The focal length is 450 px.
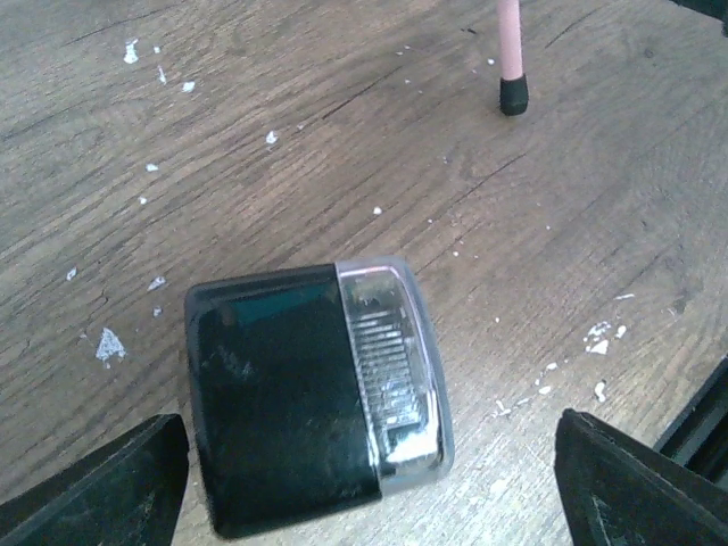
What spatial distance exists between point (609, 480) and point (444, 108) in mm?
290

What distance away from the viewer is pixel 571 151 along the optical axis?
325mm

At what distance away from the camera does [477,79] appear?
33.1 centimetres

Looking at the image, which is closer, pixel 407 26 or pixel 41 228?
pixel 41 228

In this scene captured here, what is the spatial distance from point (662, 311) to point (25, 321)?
1.299 ft

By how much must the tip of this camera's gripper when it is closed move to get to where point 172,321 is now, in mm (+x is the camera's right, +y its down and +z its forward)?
(-114, -9, 161)

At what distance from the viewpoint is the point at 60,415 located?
0.235 m

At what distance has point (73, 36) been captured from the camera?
295 mm

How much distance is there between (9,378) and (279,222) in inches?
6.64

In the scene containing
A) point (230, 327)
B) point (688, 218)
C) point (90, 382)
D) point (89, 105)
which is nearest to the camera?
point (230, 327)

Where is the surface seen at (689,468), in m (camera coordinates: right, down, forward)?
(0.202, 0.120, 0.276)

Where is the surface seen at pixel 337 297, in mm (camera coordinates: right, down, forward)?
(-5, 3, 72)

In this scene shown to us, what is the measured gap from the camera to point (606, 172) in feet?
1.066

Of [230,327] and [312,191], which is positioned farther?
[312,191]

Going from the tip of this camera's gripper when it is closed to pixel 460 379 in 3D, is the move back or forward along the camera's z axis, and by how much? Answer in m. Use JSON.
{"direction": "forward", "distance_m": 0.175}

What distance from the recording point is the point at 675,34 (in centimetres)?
37.1

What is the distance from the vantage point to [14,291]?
0.248m

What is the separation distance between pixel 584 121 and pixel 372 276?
328 mm

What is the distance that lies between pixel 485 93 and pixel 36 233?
0.310m

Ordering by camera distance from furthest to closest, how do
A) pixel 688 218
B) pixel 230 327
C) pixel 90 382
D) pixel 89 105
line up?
pixel 688 218
pixel 89 105
pixel 90 382
pixel 230 327

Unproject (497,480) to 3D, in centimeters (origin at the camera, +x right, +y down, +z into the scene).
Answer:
(7.5, 11.8, 25.7)

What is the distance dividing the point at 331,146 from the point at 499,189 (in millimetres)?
119

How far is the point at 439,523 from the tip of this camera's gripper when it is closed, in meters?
0.188

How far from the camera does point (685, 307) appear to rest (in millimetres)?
305

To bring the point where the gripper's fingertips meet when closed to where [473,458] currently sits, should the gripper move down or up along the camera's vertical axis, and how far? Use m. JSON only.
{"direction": "down", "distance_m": 0.072}

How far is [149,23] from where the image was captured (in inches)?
12.04

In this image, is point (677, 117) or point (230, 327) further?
point (677, 117)
